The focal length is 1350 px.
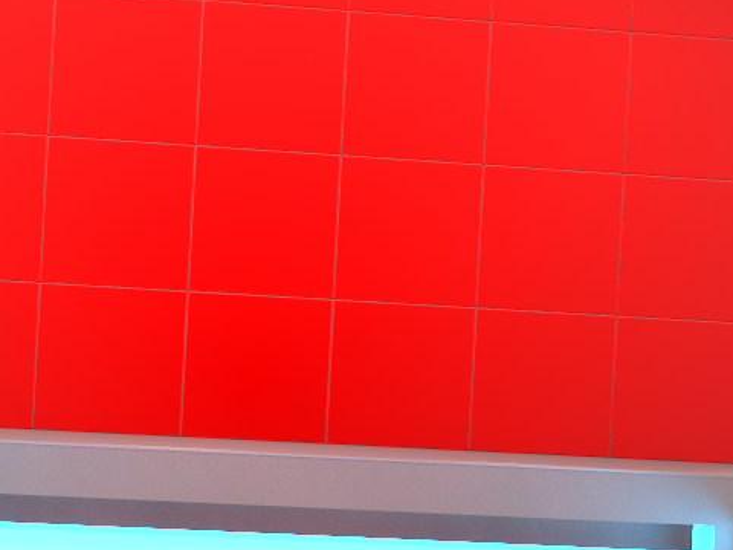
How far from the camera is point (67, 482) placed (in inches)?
149

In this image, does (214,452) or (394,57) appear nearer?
(214,452)

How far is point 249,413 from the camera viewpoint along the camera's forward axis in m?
4.63

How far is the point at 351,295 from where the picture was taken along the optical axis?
4.69 m

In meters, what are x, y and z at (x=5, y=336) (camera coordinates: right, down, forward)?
(-1.22, 0.21, 4.58)

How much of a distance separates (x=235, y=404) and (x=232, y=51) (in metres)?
1.21

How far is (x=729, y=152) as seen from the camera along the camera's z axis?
15.9 ft

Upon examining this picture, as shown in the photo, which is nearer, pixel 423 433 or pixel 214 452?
pixel 214 452

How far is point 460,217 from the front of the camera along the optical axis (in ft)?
15.6

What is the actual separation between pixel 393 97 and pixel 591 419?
132 centimetres

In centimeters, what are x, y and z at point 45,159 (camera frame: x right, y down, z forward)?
(-109, -39, 464)

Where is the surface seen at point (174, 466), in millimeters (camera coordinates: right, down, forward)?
(-544, 543, 3810)

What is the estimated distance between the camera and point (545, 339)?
474cm

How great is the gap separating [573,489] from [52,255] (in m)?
1.94

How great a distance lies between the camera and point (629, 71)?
191 inches

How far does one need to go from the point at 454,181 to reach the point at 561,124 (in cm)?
43

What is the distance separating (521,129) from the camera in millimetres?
4791

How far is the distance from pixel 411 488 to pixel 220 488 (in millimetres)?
546

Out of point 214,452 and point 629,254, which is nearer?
point 214,452

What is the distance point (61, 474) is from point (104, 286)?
3.27ft

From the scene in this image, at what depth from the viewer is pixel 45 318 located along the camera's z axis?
4.60 metres
